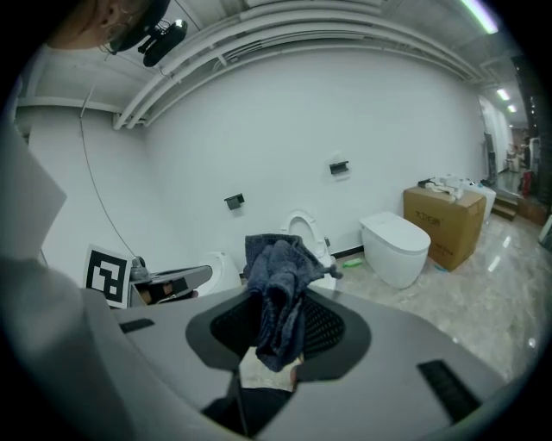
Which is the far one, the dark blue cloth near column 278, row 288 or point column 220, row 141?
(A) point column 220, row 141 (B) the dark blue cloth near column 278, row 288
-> (A)
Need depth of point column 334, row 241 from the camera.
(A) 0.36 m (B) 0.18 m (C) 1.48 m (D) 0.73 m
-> (C)
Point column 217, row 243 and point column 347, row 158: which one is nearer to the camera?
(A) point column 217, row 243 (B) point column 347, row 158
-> (B)
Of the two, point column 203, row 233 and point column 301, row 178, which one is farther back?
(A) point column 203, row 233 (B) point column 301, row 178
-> (A)
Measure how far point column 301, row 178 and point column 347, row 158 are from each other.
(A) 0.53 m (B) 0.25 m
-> (A)
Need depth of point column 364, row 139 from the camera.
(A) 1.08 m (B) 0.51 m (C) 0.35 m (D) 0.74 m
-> (A)
